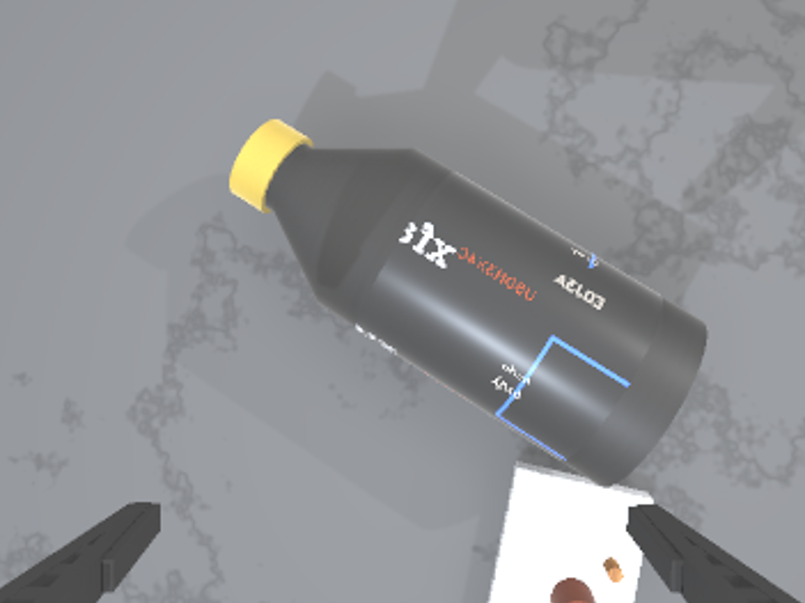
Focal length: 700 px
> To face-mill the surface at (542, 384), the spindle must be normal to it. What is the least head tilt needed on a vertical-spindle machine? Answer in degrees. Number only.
22
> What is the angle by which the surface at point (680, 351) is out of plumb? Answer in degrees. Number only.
56
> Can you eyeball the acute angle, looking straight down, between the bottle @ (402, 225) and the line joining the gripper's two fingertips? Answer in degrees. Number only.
32
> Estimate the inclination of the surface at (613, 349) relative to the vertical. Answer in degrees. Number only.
76
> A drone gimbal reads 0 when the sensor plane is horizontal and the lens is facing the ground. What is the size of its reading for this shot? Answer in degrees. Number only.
7
